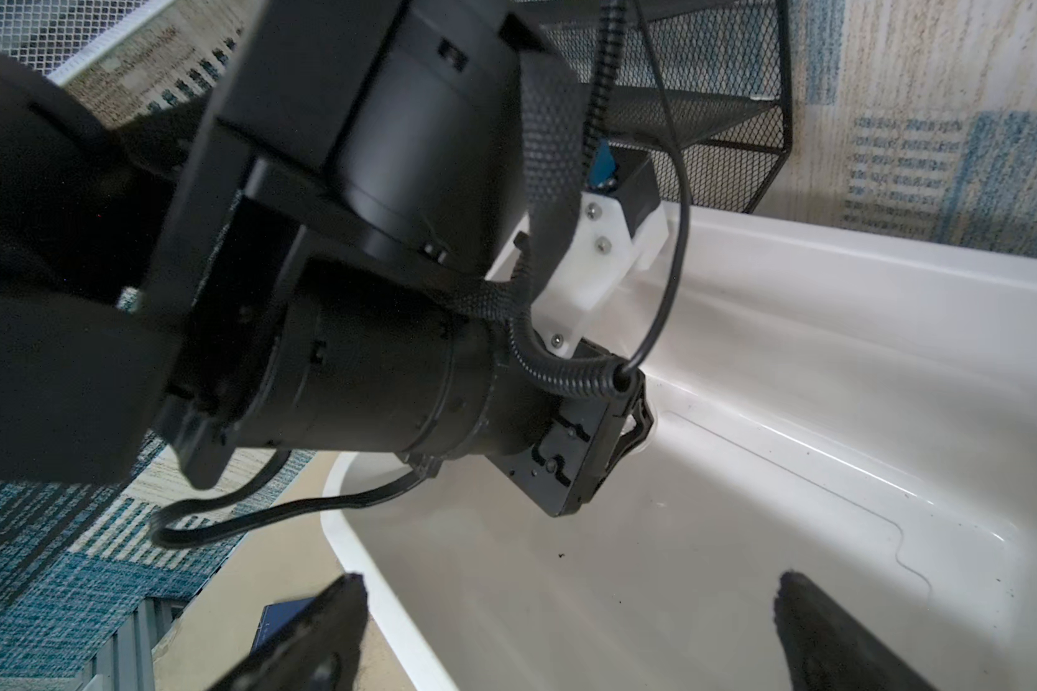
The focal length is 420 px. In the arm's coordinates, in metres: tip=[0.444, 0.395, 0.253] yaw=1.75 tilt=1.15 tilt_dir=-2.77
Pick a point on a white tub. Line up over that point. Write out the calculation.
White tub: pixel (916, 406)
Where the gripper would land: (707, 663)
Gap right in the picture ≈ 0.135 m
Gap up in the picture ≈ 0.095 m
Picture right, in the arm's axes = (cos(yaw), sin(yaw)) = (cos(1.75), sin(1.75)) = (-0.178, 0.984)
Picture up, in the arm's axes = (-sin(yaw), cos(yaw)) = (-0.984, -0.178)
Move = gap right * picture right + gap up * picture up = 0.135 * (-0.178, 0.984) + 0.095 * (-0.984, -0.178) = (-0.118, 0.116) m
New position = tip + move = (0.444, 0.395) + (-0.118, 0.116) = (0.326, 0.511) m
Distance to move = sqrt((-0.118)^2 + 0.116^2) = 0.165 m
Already lined up (within 0.02 m)? 0.165 >= 0.02, so no
